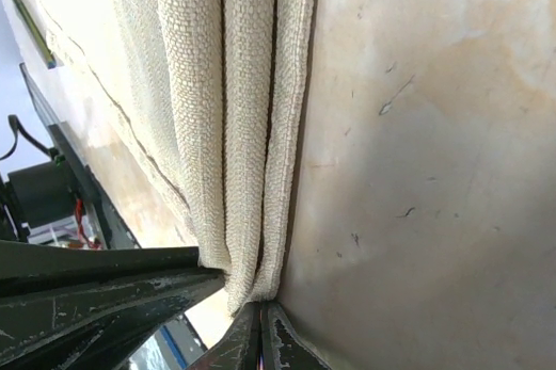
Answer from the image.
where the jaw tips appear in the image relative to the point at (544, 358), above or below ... Above.
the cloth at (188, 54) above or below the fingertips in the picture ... Above.
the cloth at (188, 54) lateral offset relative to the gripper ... 13 millimeters left.
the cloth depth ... 92 millimeters.
